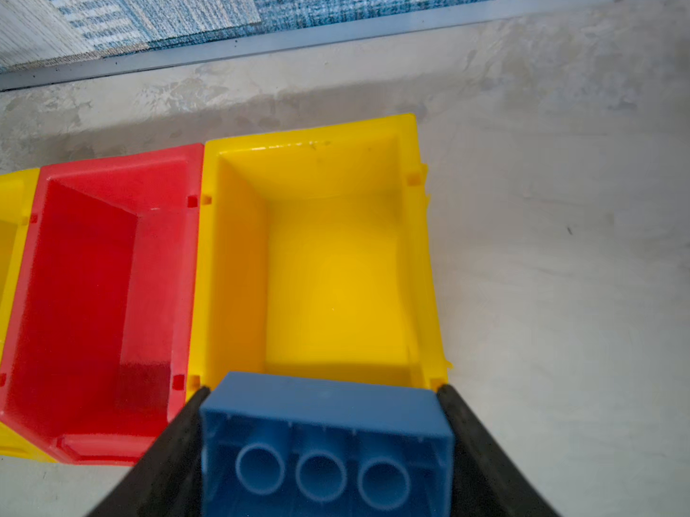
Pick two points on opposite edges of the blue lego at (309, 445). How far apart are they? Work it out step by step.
True size ≈ 6.0 cm
Edges: (202, 445), (454, 445)
Apparent size = 454 − 202 = 252 px
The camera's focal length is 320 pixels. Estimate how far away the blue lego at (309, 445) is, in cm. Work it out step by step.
Distance = focal length × true size ÷ apparent size = 320 × 6.0 ÷ 252 = 7.6 cm
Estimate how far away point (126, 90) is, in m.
0.321
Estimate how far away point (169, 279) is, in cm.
25.6
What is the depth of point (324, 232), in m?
0.234
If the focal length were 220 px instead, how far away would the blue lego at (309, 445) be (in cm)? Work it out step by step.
Distance = focal length × true size ÷ apparent size = 220 × 6.0 ÷ 252 = 5.2 cm
